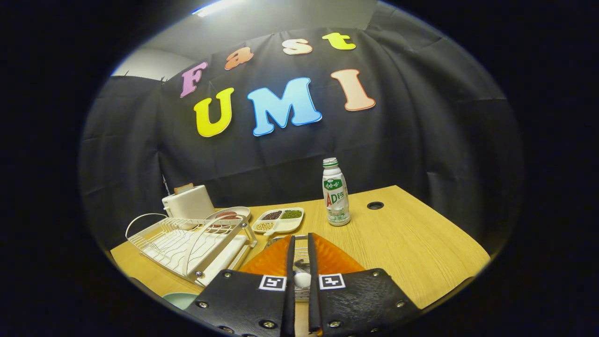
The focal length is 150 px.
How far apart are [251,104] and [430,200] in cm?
106.4

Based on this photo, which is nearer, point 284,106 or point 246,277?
point 246,277

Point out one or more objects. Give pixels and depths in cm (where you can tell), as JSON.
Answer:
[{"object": "spoon", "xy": [302, 279]}, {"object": "plate", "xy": [182, 299]}, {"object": "dish rack", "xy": [187, 241], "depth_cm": 33.1}, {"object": "bottle", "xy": [336, 192], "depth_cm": 35.6}, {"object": "bench", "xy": [412, 233], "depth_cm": 24.5}]

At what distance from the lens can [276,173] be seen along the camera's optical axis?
71.8cm

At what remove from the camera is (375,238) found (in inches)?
10.91

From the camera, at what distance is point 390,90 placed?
1.921 feet

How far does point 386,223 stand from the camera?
321 millimetres

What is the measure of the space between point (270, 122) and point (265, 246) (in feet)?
1.98

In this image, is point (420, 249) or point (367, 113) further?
point (367, 113)

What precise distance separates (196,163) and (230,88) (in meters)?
0.54

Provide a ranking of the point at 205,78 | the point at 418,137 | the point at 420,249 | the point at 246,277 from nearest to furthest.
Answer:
the point at 246,277 → the point at 420,249 → the point at 418,137 → the point at 205,78

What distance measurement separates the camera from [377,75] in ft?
1.91

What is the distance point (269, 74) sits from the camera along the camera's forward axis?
2.104 ft

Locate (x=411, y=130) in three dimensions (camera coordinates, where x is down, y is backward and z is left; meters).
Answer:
(-0.251, -0.600, -0.537)

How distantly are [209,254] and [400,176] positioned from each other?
0.81 m

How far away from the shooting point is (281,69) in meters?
0.63

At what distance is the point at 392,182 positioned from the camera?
26.46 inches

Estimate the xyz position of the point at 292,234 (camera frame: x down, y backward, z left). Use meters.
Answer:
(0.181, -0.375, 0.030)
